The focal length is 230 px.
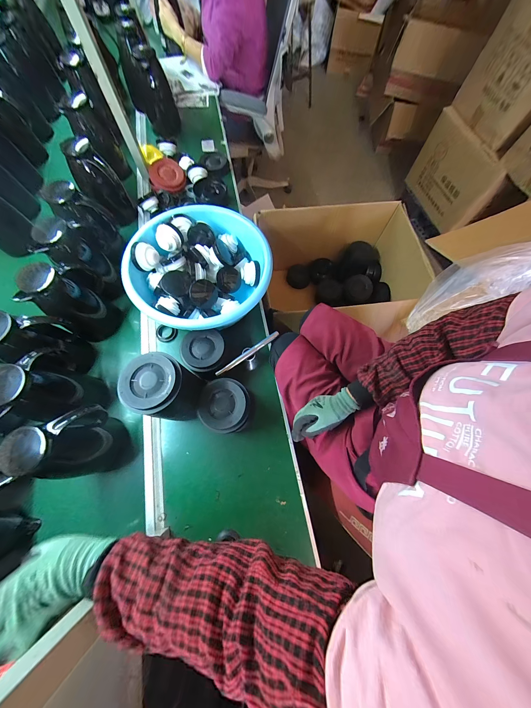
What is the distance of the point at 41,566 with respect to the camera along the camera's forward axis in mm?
302

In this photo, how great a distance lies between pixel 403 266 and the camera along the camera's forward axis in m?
1.062

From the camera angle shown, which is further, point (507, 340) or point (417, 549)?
point (507, 340)

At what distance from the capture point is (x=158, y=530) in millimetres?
519

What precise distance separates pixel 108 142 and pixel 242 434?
980 mm

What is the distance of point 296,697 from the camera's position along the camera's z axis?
0.179 m

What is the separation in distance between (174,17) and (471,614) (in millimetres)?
1489

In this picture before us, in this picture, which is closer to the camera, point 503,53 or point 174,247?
point 174,247

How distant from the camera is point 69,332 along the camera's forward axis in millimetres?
589

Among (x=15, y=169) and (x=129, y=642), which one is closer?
(x=129, y=642)

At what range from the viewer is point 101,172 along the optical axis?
0.616 meters

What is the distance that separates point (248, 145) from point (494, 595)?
1.917 meters

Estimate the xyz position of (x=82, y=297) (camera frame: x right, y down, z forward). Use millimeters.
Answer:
(-445, -138, 559)

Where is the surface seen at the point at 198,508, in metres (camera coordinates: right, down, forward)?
(-0.158, 0.365, 0.541)

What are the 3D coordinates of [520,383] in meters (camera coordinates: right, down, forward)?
(0.222, 0.026, 0.200)

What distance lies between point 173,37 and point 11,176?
760mm

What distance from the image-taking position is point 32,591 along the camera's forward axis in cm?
29.0

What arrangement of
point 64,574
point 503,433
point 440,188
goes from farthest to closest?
point 440,188
point 64,574
point 503,433

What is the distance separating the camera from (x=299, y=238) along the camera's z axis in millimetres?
1044

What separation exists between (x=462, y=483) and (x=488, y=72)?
1.384 metres

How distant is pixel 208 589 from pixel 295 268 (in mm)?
1175

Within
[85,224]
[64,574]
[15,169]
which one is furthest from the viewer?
[15,169]

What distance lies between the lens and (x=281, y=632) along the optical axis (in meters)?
0.209
